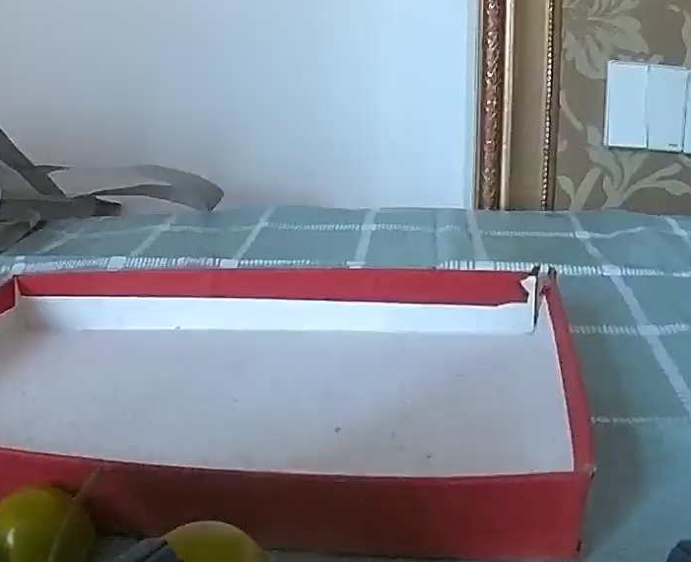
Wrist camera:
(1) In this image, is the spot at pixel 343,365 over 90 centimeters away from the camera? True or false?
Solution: False.
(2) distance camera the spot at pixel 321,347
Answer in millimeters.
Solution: I'd say 377 millimeters.
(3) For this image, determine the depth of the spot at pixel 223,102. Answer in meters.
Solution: Roughly 0.823 meters from the viewpoint.
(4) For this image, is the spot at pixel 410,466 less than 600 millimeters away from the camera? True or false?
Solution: True.
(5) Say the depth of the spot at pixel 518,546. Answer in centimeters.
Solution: I'd estimate 21.4 centimeters.
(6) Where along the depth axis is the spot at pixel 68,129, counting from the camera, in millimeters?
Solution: The spot at pixel 68,129 sits about 844 millimeters away.
